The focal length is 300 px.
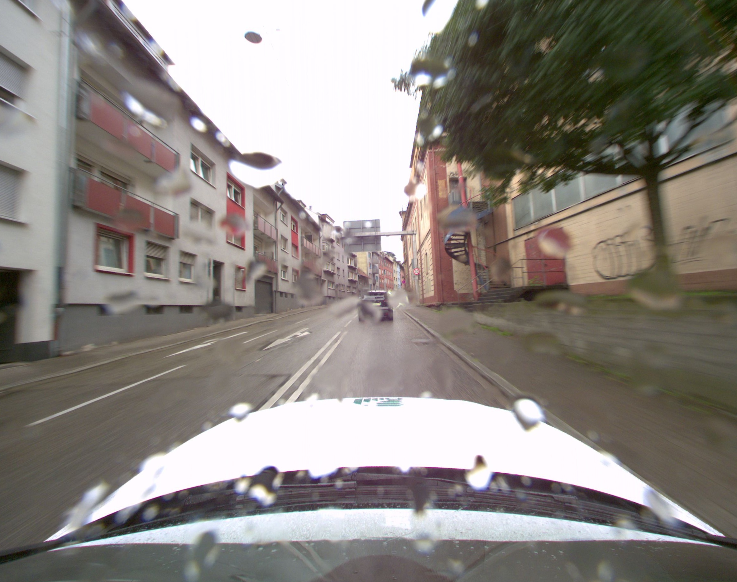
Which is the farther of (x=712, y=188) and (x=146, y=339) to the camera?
(x=146, y=339)

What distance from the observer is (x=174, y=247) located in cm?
1356

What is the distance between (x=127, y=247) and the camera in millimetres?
11225

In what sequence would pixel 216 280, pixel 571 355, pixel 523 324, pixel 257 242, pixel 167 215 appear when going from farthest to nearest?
pixel 257 242 → pixel 216 280 → pixel 167 215 → pixel 523 324 → pixel 571 355

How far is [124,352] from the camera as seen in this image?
938cm

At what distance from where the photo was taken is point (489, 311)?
10170 mm

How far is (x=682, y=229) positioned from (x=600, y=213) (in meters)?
2.87

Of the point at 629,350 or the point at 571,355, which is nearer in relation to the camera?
the point at 629,350

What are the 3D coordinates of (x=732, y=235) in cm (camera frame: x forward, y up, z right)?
(771, 146, 960)

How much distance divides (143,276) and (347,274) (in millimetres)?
48089

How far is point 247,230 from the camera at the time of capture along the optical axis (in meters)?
21.0

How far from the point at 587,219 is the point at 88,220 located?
1782 centimetres

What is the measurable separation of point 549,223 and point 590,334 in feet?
35.3

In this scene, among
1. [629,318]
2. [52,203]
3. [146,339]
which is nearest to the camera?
[629,318]

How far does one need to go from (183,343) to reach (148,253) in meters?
4.05

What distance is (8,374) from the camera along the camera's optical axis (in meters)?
6.81

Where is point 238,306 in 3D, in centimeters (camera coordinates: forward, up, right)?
(1940, -97, -826)

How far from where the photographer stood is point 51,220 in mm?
8458

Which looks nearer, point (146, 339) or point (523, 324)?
point (523, 324)

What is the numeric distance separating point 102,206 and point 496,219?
18.4 meters

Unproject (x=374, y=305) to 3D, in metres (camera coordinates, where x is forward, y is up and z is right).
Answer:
(14.91, -0.69, 0.30)

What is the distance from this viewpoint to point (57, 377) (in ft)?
22.6

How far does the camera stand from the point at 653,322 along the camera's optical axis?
3904 mm
